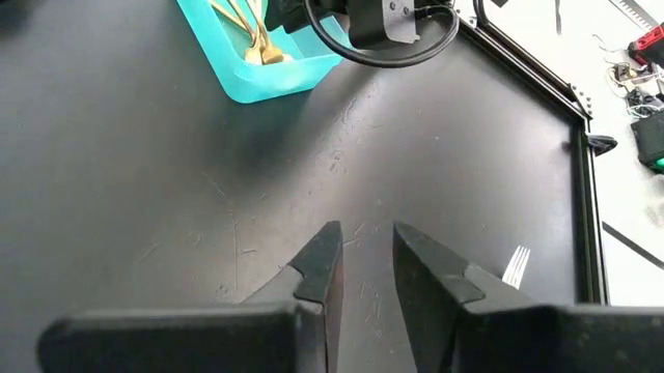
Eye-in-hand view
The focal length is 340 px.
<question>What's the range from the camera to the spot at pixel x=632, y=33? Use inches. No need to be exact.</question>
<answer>159 inches</answer>
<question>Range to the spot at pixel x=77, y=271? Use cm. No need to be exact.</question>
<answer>23 centimetres</answer>
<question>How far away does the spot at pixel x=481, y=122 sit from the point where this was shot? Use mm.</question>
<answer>509 millimetres</answer>
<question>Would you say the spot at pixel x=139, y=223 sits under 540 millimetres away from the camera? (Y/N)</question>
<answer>Y</answer>
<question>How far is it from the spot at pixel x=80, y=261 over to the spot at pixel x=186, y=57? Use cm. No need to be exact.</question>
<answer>21 centimetres</answer>
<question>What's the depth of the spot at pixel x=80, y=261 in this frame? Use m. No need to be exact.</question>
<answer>0.23 metres</answer>
